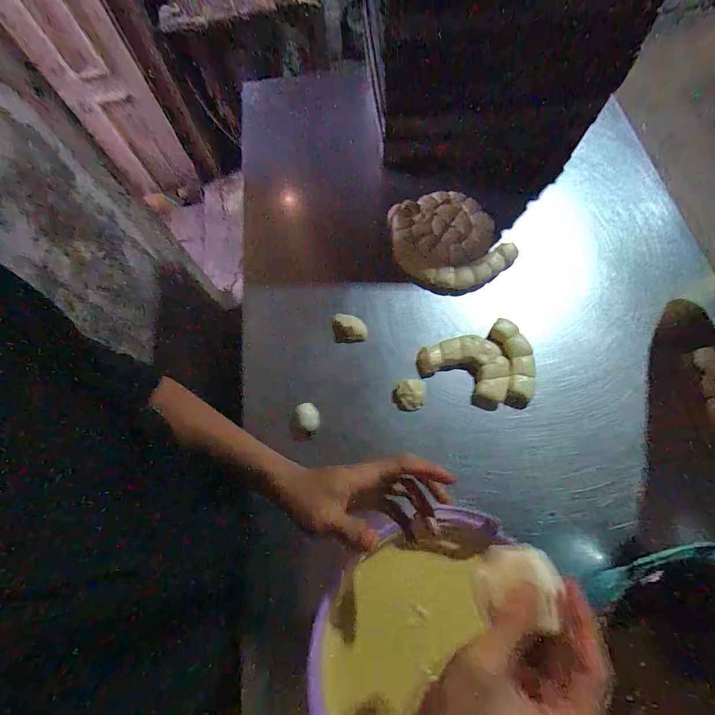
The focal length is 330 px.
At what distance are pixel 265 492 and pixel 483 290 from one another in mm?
517

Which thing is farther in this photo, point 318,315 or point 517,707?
point 318,315

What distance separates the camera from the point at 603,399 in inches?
21.90

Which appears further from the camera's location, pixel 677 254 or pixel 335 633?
pixel 677 254

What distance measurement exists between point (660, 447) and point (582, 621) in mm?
458

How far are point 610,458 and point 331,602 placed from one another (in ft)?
1.528

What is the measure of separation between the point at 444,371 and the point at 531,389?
0.471ft

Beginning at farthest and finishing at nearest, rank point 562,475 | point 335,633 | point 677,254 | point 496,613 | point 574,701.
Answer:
1. point 677,254
2. point 562,475
3. point 335,633
4. point 496,613
5. point 574,701

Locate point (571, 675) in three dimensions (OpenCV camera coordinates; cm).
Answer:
(13.1, 19.4, 20.5)

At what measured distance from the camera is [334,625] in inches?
15.11

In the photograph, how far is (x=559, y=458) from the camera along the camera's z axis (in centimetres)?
52.7

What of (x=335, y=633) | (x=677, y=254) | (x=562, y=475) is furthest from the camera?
(x=677, y=254)

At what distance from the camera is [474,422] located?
557 mm

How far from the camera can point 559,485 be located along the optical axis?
515 mm

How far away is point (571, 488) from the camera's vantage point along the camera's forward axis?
51.3 cm

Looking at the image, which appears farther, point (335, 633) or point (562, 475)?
point (562, 475)

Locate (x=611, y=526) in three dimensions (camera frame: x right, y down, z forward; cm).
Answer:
(37.2, 24.7, 49.0)

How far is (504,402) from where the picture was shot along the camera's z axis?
557mm

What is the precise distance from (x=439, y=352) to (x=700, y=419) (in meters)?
0.415

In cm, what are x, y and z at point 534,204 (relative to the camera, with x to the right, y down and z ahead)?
(37.8, -32.6, 71.4)

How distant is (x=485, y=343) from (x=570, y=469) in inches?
9.23

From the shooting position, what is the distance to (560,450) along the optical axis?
0.532 m

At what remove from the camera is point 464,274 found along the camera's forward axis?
64.7 cm
